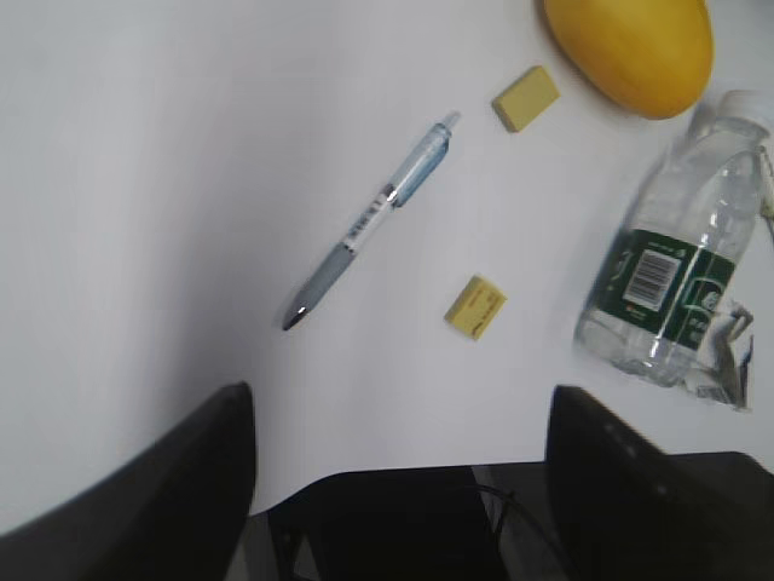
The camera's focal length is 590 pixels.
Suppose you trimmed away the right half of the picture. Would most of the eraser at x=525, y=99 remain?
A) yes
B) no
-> B
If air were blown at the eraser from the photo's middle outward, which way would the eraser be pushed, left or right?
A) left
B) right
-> B
